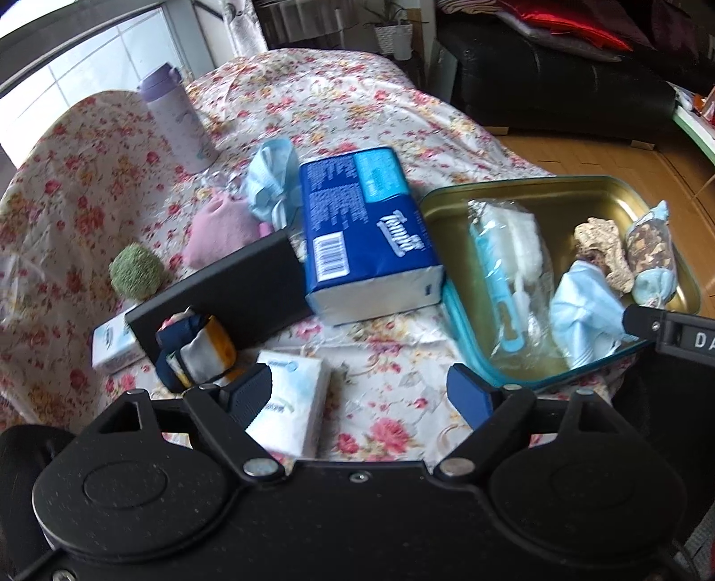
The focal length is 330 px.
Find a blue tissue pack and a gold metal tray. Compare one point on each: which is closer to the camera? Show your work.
Blue tissue pack: pixel (362, 228), depth ≈ 25.5 cm
Gold metal tray: pixel (554, 196), depth ≈ 33.8 cm
Depths: 25.5 < 33.8
Closer to the camera: blue tissue pack
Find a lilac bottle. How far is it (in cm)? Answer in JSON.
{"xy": [178, 125], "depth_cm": 40.0}
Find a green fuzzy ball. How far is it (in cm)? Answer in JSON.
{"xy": [136, 270], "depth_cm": 30.2}
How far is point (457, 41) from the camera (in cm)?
85.8
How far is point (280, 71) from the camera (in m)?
0.62
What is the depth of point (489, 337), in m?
0.25
